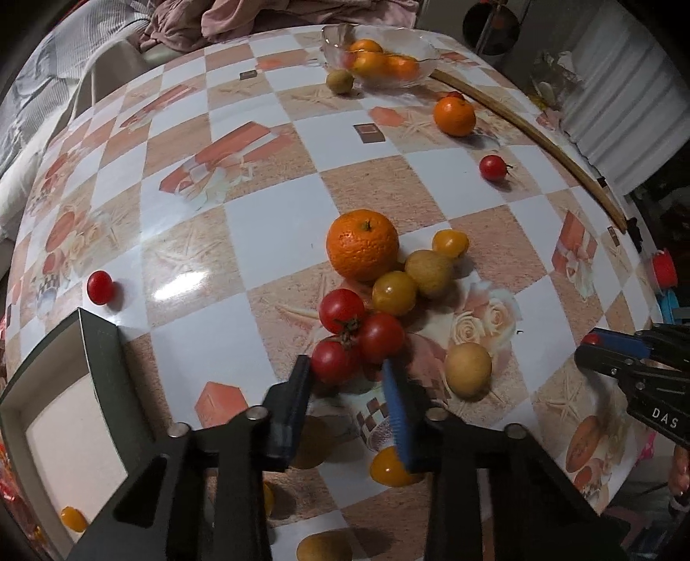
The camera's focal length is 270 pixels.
> Distance of the point at (538, 404) from the lens?
[A] 13.0 centimeters
[B] 7.2 centimeters
[C] 4.0 centimeters
A
> Work out how far the point at (468, 261) is from the camera's viewpoint.
[A] 15.4 centimeters
[B] 33.6 centimeters
[C] 73.3 centimeters
[D] 7.0 centimeters
A
> Give the depth of the point at (201, 357) relative to the camera.
[A] 33.1 centimeters
[B] 12.2 centimeters
[C] 20.1 centimeters
B
> How far from the camera would you say the point at (227, 453) is?
[A] 11.0 centimeters
[B] 2.9 centimeters
[C] 5.6 centimeters
C
> Is the point at (485, 230) located more distant from the camera compared to the point at (467, 413)?
[A] Yes
[B] No
A
> Quick one: depth of the point at (337, 248)?
[A] 5.9 centimeters
[B] 12.2 centimeters
B
> what's the real distance the point at (337, 248) to the point at (538, 404)
[A] 22.4 centimeters
[B] 11.3 centimeters
[C] 15.9 centimeters
C
